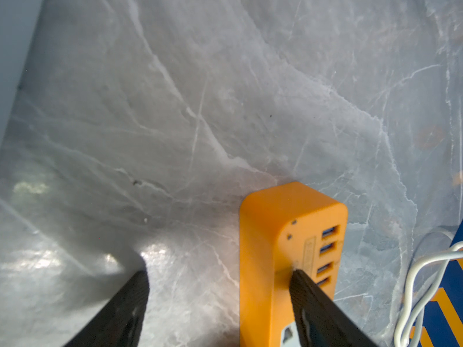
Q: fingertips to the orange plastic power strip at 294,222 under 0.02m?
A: nope
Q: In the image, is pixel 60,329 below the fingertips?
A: yep
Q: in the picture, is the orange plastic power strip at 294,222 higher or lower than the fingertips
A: higher
